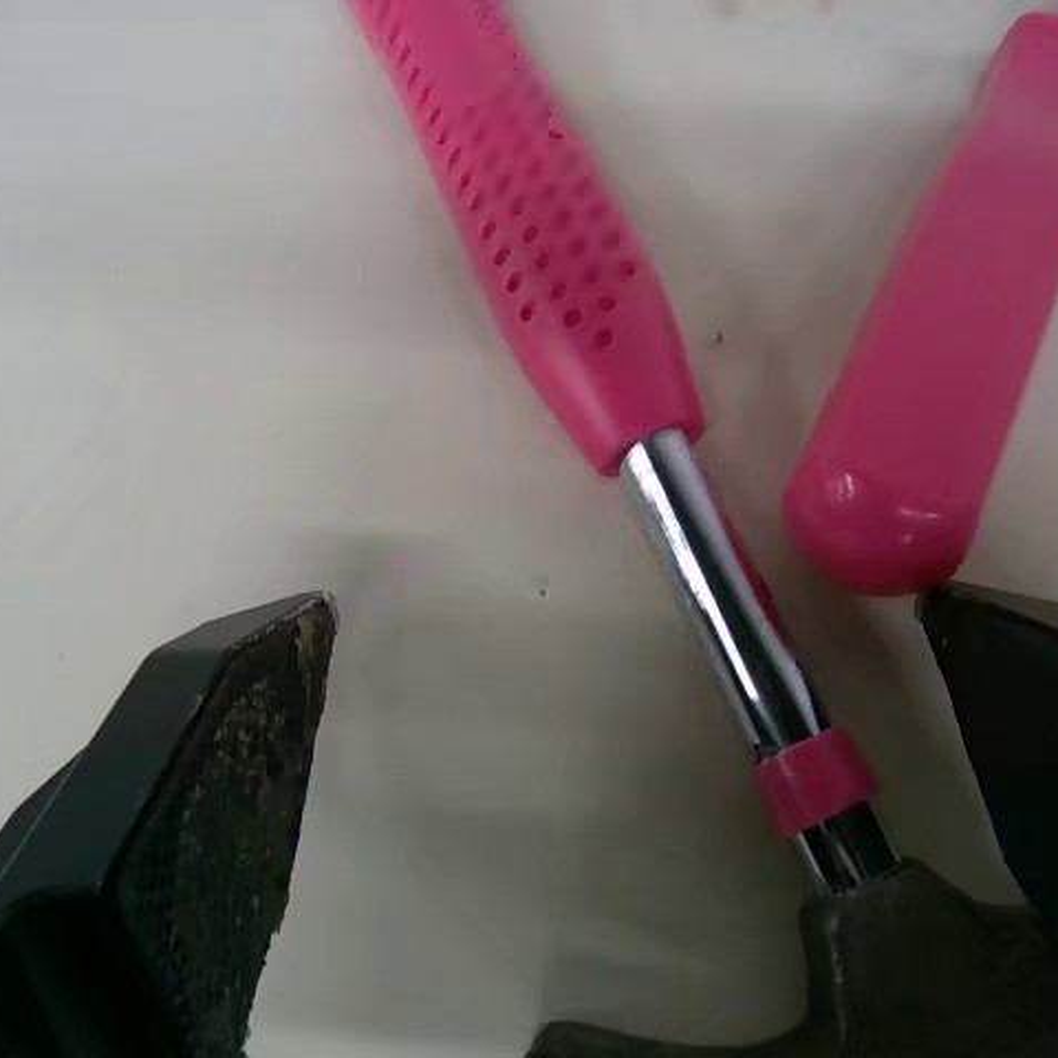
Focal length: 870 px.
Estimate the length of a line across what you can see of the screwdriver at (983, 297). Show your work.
Physical span ≈ 1.9 cm
Edge pixels: (894, 259), (1046, 324)
Span in pixels = √((1046 − 894)² + (324 − 259)²) = 165 px
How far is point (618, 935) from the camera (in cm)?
9.5
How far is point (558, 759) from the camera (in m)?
0.101
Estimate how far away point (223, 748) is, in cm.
7.0
